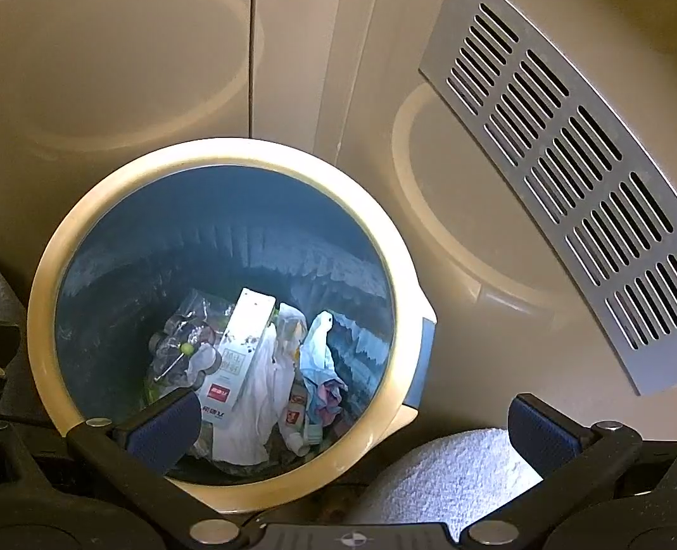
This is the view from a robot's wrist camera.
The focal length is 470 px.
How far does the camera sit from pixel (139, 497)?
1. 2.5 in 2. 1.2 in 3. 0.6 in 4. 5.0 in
1. 2.5 in
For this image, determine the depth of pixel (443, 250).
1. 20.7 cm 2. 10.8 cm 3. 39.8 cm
3. 39.8 cm
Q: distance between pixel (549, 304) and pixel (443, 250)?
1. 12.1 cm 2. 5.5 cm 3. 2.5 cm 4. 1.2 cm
1. 12.1 cm
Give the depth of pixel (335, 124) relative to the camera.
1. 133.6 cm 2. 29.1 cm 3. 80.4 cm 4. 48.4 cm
4. 48.4 cm
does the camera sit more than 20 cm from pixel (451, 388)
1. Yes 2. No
1. Yes
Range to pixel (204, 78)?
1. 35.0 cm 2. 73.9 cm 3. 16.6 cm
1. 35.0 cm
